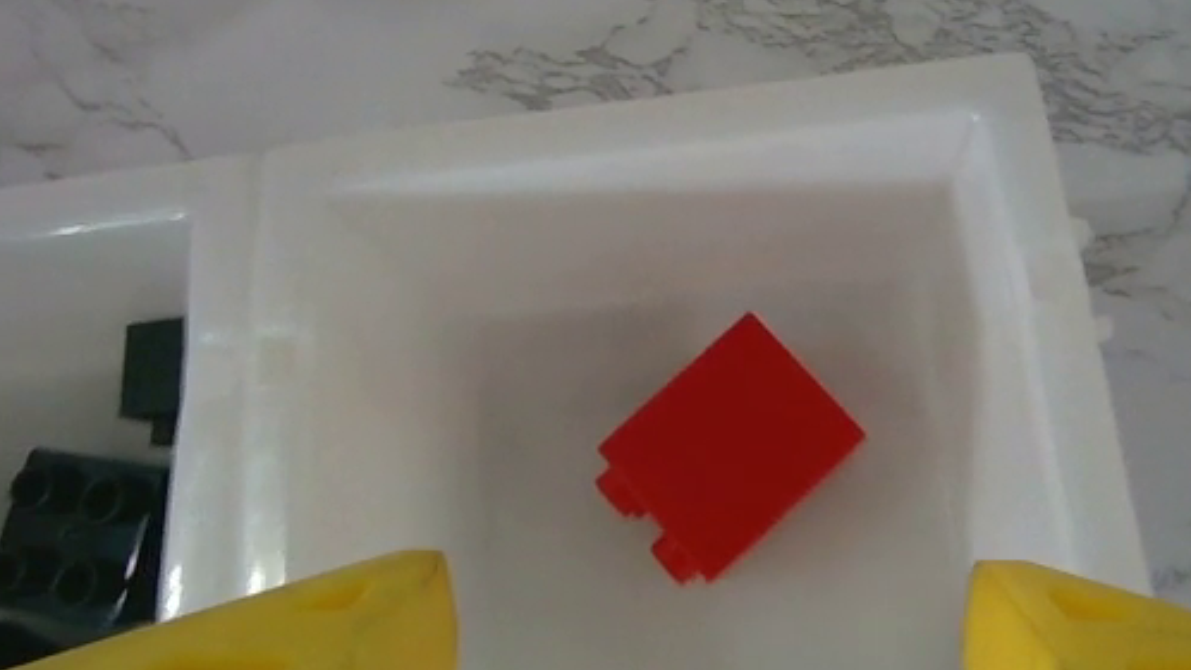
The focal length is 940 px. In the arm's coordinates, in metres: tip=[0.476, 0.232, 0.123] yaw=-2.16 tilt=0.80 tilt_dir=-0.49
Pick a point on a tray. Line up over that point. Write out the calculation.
Tray: pixel (1017, 379)
Going straight down, the gripper lands at: (767, 606)
Error right in the picture: about 0.041 m
Error up in the picture: about 0.031 m
Picture right, in the arm's axes = (cos(yaw), sin(yaw)) = (cos(-2.16), sin(-2.16)) = (-0.556, -0.831)
Picture up, in the arm's axes = (-sin(yaw), cos(yaw)) = (0.831, -0.556)
Move = error right * picture right + error up * picture up = 0.041 * (-0.556, -0.831) + 0.031 * (0.831, -0.556) = (0.003, -0.051) m
New position = tip + move = (0.476, 0.232) + (0.003, -0.051) = (0.479, 0.181) m
Length of the move = sqrt(0.003^2 + (-0.051)^2) = 0.051 m
Lined up before the move (within 0.02 m)? 0.051 >= 0.02, so no
